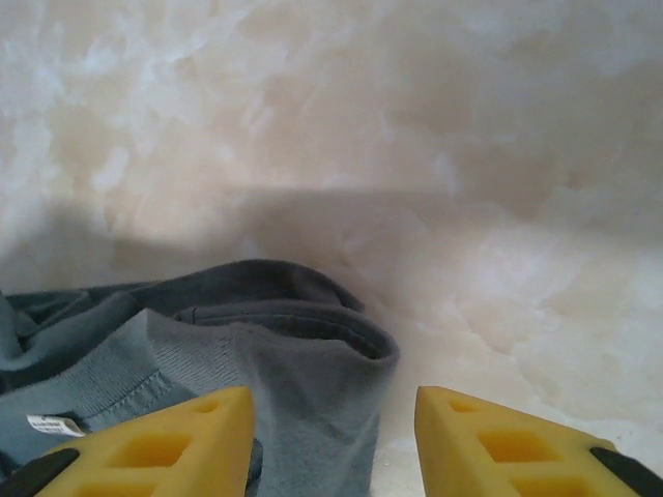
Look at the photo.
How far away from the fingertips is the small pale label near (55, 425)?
127 mm
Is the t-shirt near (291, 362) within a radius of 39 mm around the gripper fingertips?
Yes
